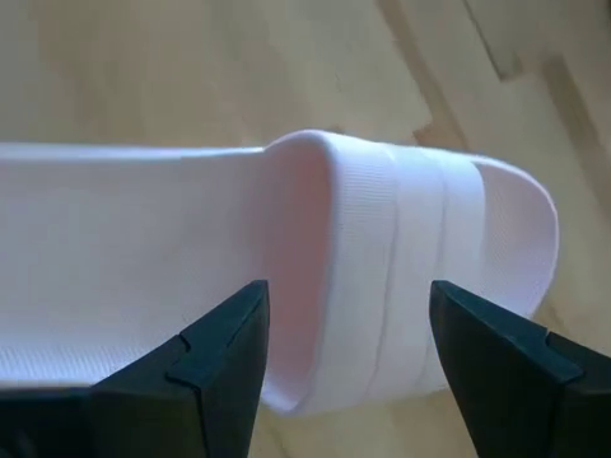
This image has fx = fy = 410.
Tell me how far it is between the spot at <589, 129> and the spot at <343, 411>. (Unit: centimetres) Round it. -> 19
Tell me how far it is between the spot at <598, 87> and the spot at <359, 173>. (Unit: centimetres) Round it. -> 18
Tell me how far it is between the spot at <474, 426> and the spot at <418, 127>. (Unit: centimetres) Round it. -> 14
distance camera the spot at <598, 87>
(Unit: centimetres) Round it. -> 22
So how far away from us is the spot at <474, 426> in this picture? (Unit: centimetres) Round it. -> 8
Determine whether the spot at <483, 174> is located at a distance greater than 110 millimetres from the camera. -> yes
